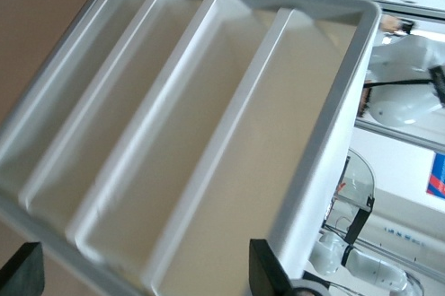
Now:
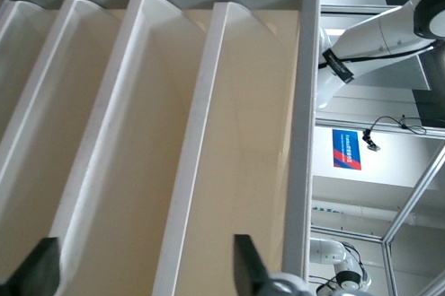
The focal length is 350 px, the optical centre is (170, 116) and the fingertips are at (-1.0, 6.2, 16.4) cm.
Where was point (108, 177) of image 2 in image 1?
[155, 140]
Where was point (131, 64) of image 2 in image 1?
[197, 48]
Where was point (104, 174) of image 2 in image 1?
[153, 137]
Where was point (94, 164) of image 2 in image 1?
[146, 127]
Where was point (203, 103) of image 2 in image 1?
[243, 96]
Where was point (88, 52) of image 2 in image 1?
[166, 32]
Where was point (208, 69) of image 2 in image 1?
[256, 67]
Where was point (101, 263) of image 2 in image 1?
[136, 204]
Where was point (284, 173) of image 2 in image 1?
[292, 173]
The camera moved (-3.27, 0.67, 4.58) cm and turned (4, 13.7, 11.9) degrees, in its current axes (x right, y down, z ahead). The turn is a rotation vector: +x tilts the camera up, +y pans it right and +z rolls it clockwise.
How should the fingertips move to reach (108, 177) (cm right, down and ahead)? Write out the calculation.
Same point in image 1: (155, 140)
Lens distortion: small
Without the rotation = (155, 140) rotated by (-4, -13.7, -11.9) degrees = (77, 178)
Disparity in x = 77 - 108 = -31 px
Pixels from centre = 77 - 170 = -93 px
Depth = (focal length * move right - pixels from centre * move ahead) / disparity = (350 * (-3.27) - (-93) * 4.58) / (-31) = (-1144.5 - (-425.94)) / (-31) = -718.56 / (-31) = 23.2 cm
Right of the camera = (x - centre x) * depth / focal length = (108 - 170) * 23.2 / 350 = -4.1 cm
Down from the camera = (y - centre y) * depth / focal length = (177 - 116) * 23.2 / 350 = 4.0 cm
From the fingertips = (right, down, depth) - fingertips = (-4.1, 4.0, 23.2) - (-1.0, 6.2, 16.4) = (-3.1, -2.2, 6.8) cm
Between the fingers? no
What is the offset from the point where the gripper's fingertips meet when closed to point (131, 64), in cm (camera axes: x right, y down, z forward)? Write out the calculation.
Same point in image 1: (197, 48)
Lens distortion: small
Without the rotation = (197, 48) rotated by (-4, -13.7, -11.9) degrees = (101, 77)
Disparity in x = 101 - 131 = -30 px
Pixels from centre = 101 - 170 = -69 px
Depth = (focal length * move right - pixels from centre * move ahead) / disparity = (350 * (-3.27) - (-69) * 4.58) / (-30) = (-1144.5 - (-316.02)) / (-30) = -828.48 / (-30) = 27.6 cm
Right of the camera = (x - centre x) * depth / focal length = (131 - 170) * 27.6 / 350 = -3.1 cm
Down from the camera = (y - centre y) * depth / focal length = (64 - 116) * 27.6 / 350 = -4.1 cm
From the fingertips = (right, down, depth) - fingertips = (-3.1, -4.1, 27.6) - (-1.0, 6.2, 16.4) = (-2.1, -10.3, 11.2) cm
Between the fingers? no
